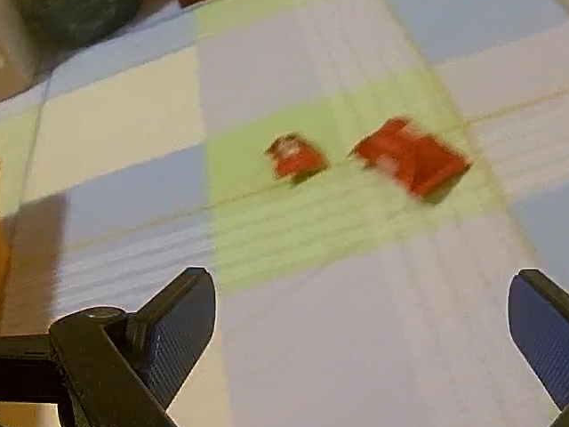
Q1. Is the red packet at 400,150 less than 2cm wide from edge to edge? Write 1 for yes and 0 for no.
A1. 0

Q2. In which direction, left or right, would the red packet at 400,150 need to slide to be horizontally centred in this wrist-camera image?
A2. left

